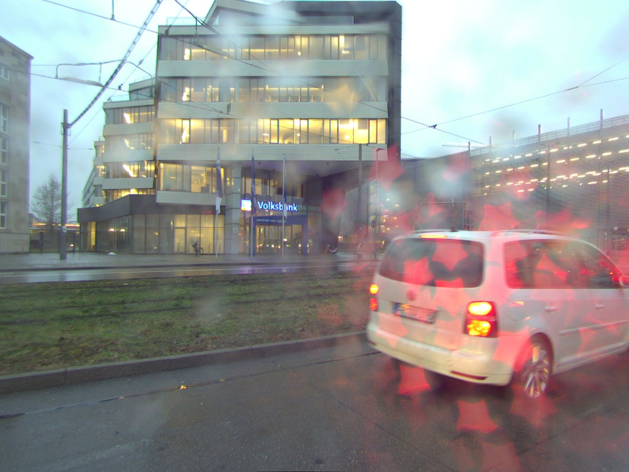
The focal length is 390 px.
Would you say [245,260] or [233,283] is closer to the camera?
[233,283]

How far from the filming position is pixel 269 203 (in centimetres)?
3977

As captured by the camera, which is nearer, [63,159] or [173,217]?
[63,159]

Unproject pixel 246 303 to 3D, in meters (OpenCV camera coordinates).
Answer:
(-1.45, 1.37, 8.15)

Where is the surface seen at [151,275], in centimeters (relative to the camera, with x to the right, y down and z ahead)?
(-579, 135, 1351)

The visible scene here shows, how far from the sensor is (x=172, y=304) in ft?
25.9

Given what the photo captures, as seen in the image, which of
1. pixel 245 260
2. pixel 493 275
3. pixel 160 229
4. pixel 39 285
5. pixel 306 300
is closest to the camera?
pixel 493 275

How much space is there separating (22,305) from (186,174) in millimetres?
29923

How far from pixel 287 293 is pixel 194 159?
29331mm

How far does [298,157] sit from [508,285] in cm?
3225

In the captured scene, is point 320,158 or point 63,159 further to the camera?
point 320,158

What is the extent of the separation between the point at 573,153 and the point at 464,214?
148 feet

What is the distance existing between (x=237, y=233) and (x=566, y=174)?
70.1 m

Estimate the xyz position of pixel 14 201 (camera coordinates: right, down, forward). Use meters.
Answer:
(-23.42, -2.59, 29.33)

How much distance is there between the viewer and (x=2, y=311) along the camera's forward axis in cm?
656

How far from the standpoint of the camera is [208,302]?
8.18m

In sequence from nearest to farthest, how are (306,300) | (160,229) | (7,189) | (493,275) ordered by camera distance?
(493,275) < (306,300) < (7,189) < (160,229)

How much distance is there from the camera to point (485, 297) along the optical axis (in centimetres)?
345

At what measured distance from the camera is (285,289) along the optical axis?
414 inches

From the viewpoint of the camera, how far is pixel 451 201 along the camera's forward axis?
41817mm

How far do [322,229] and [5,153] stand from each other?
28.9 meters

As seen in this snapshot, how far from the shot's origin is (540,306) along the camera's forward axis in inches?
151

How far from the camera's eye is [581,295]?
428 cm
